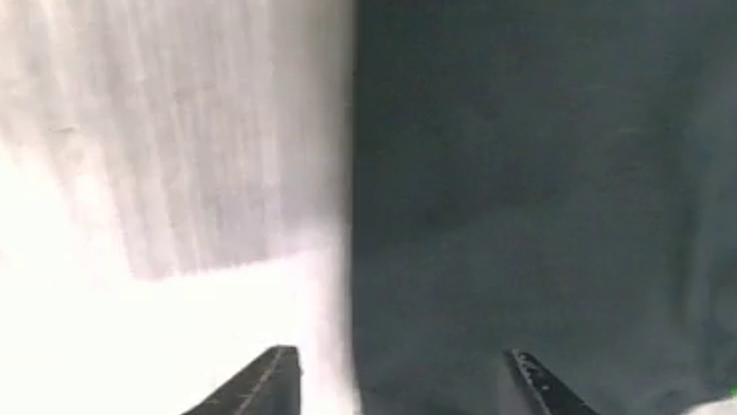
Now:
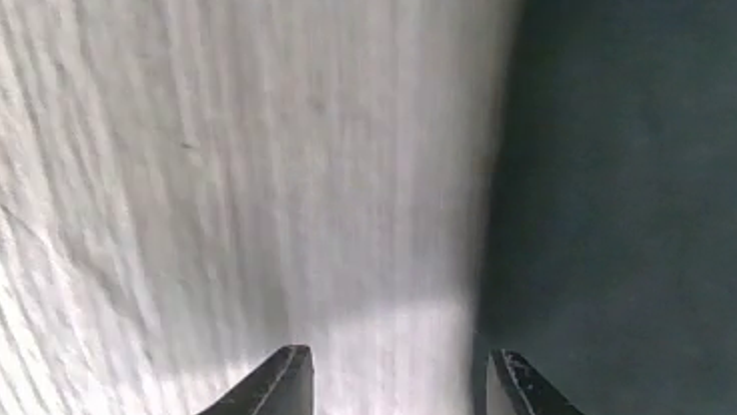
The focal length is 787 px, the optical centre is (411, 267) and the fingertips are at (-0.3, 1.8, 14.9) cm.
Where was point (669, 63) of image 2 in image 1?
[497, 56]
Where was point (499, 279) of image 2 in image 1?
[365, 253]
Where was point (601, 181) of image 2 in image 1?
[448, 163]
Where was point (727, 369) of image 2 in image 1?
[589, 338]
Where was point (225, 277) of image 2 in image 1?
[112, 251]
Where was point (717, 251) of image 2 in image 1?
[564, 228]
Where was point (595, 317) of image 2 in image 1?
[459, 289]
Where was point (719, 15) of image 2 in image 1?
[536, 13]
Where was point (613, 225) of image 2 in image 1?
[464, 204]
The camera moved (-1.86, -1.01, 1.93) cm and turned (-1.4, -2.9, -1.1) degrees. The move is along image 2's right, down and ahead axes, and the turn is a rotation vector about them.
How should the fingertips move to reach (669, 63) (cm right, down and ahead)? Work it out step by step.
Match in image 1: (497, 56)
Lens distortion: small
Without the rotation = (497, 56) rotated by (1.4, 2.9, 1.1) degrees = (543, 36)
Shift in x = 543 − 669 = -126 px
Pixels from centre = 543 − 411 = 132 px
Depth = (focal length × move right − pixels from centre × move ahead) / shift = (787 × (-1.86) − 132 × 1.93) / (-126) = (-1463.82 − 254.76) / (-126) = -1718.58 / (-126) = 13.6 cm
Right of the camera = (x − centre x) × depth / focal length = (669 − 411) × 13.6 / 787 = 4.5 cm
Down from the camera = (y − centre y) × depth / focal length = (63 − 267) × 13.6 / 787 = -3.5 cm
From the fingertips = (right, down, depth) − fingertips = (4.5, -3.5, 13.6) − (-0.3, 1.8, 14.9) = (4.8, -5.3, -1.3) cm
Would the fingertips close on that exact spot? no
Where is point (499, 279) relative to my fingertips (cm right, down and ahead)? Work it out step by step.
Match in image 1: (365, 253)
Lens distortion: small
Without the rotation = (365, 253) rotated by (1.4, 2.9, 1.1) degrees = (405, 233)
Shift in x = 405 − 499 = -94 px
Pixels from centre = 405 − 411 = -6 px
Depth = (focal length × move right − pixels from centre × move ahead) / shift = (787 × (-1.86) − (-6) × 1.93) / (-94) = (-1463.82 − (-11.58)) / (-94) = -1452.24 / (-94) = 15.4 cm
Right of the camera = (x − centre x) × depth / focal length = (499 − 411) × 15.4 / 787 = 1.7 cm
Down from the camera = (y − centre y) × depth / focal length = (279 − 267) × 15.4 / 787 = 0.2 cm
From the fingertips = (right, down, depth) − fingertips = (1.7, 0.2, 15.4) − (-0.3, 1.8, 14.9) = (2.0, -1.6, 0.5) cm
Would the fingertips close on that exact spot? no
